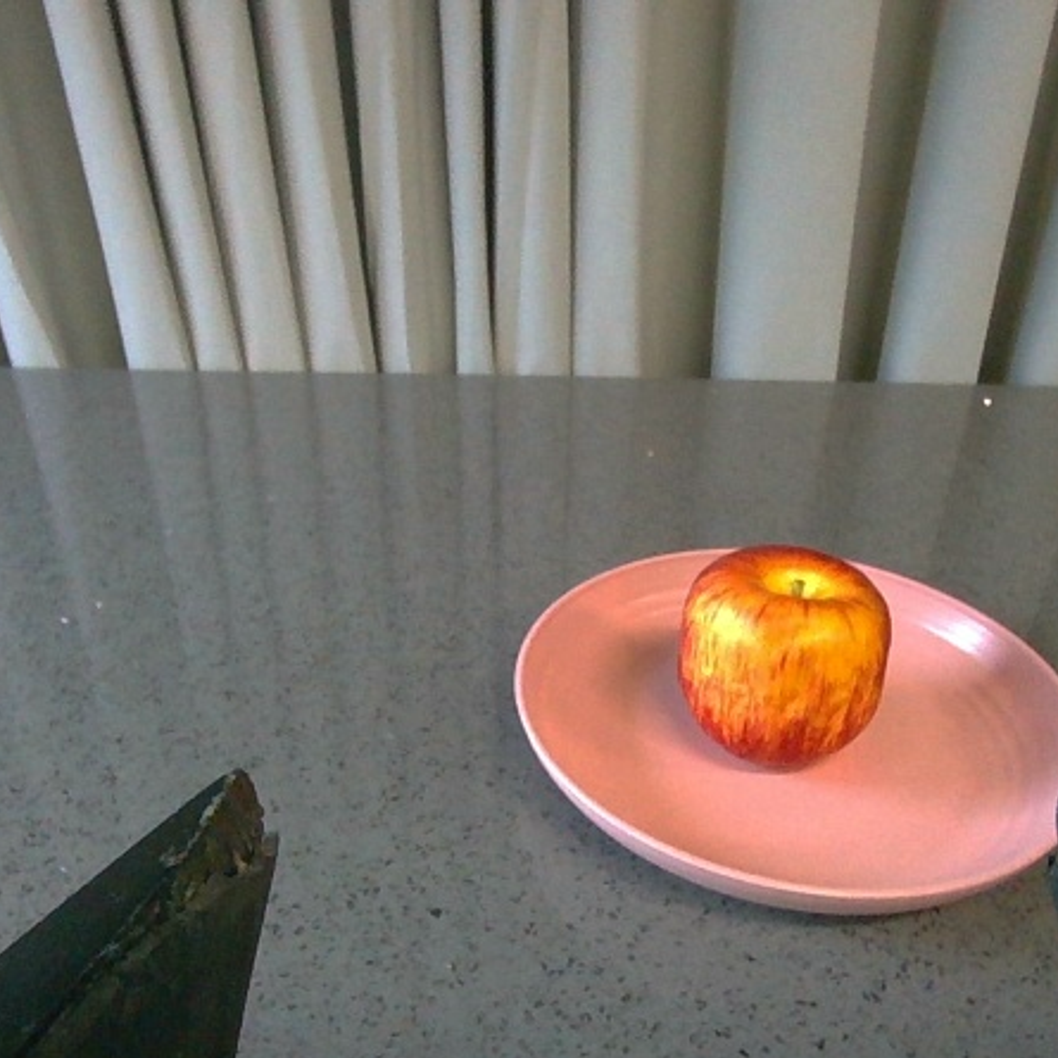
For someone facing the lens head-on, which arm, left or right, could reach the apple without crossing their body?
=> left
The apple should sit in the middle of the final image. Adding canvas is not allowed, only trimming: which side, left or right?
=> left
